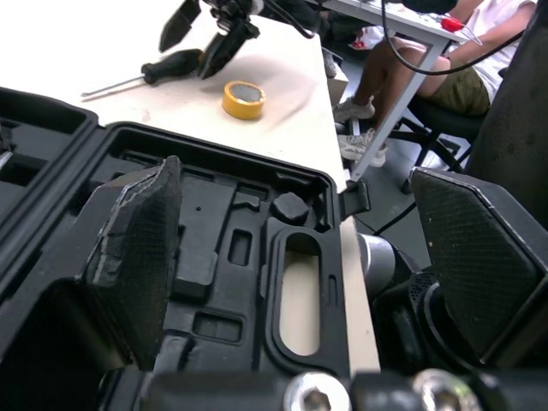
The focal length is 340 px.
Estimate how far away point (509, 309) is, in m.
0.062
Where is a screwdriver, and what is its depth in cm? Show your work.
Location: (183, 62)
Endpoints: (81, 96), (201, 56)
Apparent size = √((201 − 81)² + (96 − 56)²) = 126 px
Physical size ≈ 14.4 cm
Distance = focal length × physical size / apparent size = 340 × 14.4 / 126 = 38.9 cm
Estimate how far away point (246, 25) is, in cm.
38.6
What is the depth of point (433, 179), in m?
0.089
